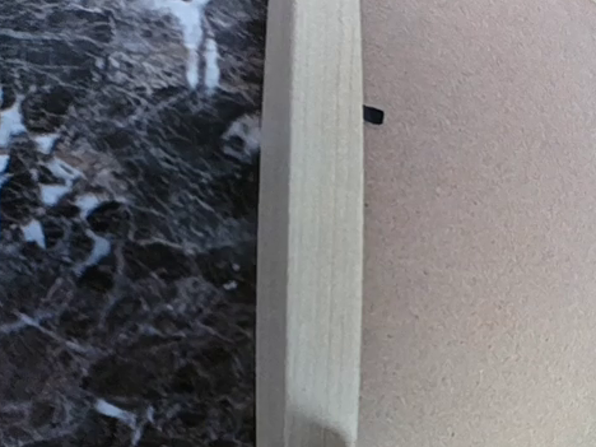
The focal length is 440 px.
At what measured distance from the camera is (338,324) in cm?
9.7

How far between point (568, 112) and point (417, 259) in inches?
3.97

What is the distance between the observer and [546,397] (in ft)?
0.43

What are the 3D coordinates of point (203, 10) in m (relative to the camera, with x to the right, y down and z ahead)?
(-0.028, -0.062, 0.115)

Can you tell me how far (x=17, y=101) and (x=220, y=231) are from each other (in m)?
0.07

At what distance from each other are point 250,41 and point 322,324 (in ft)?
0.27

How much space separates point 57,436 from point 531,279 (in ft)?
0.50

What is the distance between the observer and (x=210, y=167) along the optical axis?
0.11 meters

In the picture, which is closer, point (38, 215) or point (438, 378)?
point (38, 215)

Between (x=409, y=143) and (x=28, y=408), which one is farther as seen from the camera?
(x=409, y=143)

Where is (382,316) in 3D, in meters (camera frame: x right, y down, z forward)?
(0.022, 0.024, 0.111)

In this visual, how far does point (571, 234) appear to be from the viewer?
14.3 cm

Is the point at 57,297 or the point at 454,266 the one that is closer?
the point at 57,297

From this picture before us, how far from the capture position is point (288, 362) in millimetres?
93

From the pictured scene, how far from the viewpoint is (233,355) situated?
11.0 cm

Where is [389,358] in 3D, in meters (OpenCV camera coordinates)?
(0.024, 0.036, 0.111)

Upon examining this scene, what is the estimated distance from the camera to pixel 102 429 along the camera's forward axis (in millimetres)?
96

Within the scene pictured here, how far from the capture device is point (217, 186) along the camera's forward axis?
0.11 meters

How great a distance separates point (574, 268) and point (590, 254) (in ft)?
0.04

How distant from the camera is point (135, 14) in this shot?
10.8 cm

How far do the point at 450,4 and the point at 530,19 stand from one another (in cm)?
4.6
